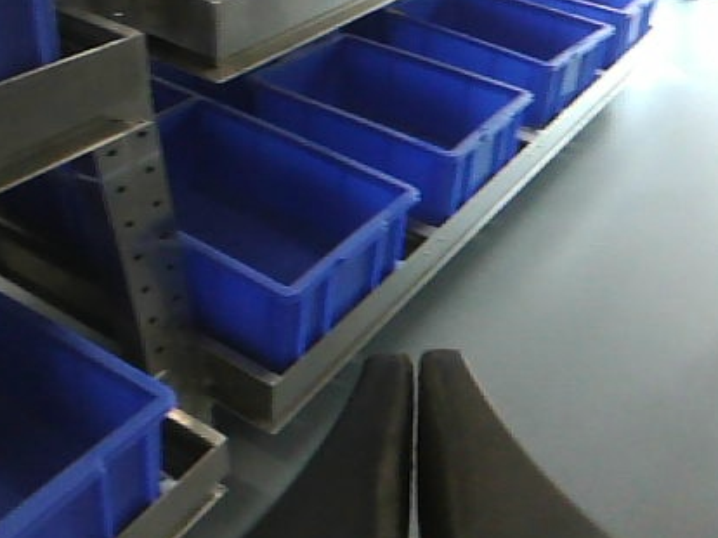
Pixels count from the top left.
Q: Between the point at [692, 308] and the point at [94, 283], which is further from where the shot was taken?
A: point at [692, 308]
Q: Between the point at [219, 367] and the point at [564, 193], which is further from where the shot was taken?
A: point at [564, 193]
Q: Between the point at [9, 70] and the point at [600, 47], which is further from where the shot was taken?
A: point at [600, 47]
Q: Determine whether the point at [522, 202] is positioned at a distance of less than 270 centimeters from the camera.
A: yes
